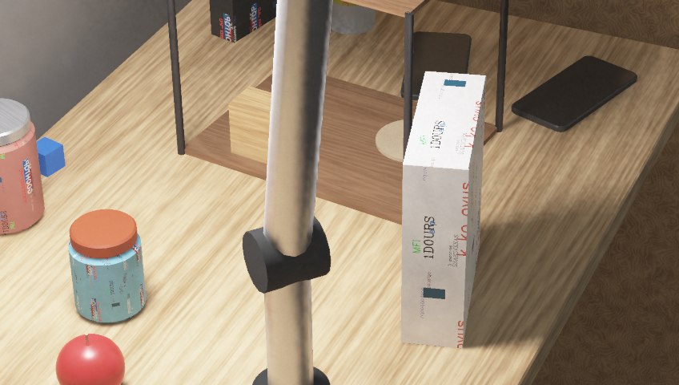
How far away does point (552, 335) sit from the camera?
1701mm

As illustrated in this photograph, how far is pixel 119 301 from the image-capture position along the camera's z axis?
1.687 m

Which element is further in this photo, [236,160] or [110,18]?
[110,18]

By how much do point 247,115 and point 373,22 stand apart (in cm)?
34.3

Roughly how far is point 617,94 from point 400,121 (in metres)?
0.264

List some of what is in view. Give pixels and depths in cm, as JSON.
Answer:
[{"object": "cube", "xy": [50, 156], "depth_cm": 191.1}, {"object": "box", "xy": [442, 208], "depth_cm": 158.1}]

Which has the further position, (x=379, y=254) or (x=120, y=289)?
(x=379, y=254)

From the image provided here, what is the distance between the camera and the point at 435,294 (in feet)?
5.370

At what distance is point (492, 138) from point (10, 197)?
54.4 centimetres

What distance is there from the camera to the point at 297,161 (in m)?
1.390

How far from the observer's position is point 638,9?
2.262m

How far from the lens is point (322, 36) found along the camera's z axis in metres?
1.308

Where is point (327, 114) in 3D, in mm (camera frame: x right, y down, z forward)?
(-14, -90, 2011)

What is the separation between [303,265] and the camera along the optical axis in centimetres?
147.2

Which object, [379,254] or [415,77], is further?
[415,77]

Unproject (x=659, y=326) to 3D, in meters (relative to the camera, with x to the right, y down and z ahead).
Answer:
(0.460, 0.193, 2.516)

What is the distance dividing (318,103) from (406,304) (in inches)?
13.73

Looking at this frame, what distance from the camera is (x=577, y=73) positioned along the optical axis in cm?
207.6
